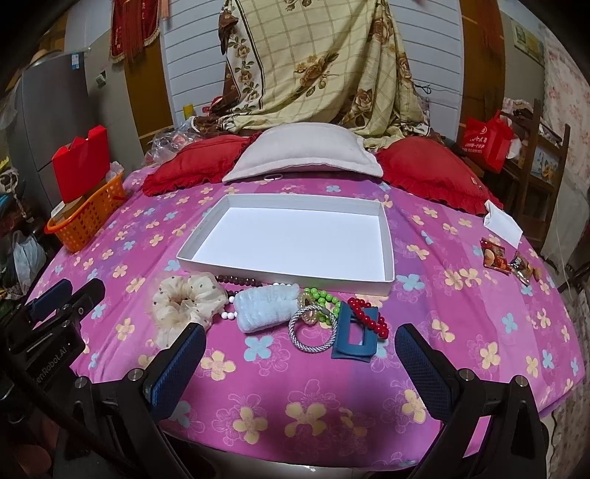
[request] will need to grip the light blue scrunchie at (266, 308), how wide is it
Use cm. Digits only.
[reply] 4.9
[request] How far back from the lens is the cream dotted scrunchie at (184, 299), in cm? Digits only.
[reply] 28.4
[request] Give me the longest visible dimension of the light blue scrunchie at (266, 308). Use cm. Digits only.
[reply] 8.3
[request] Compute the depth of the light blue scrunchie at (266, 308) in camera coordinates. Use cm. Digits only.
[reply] 25.2
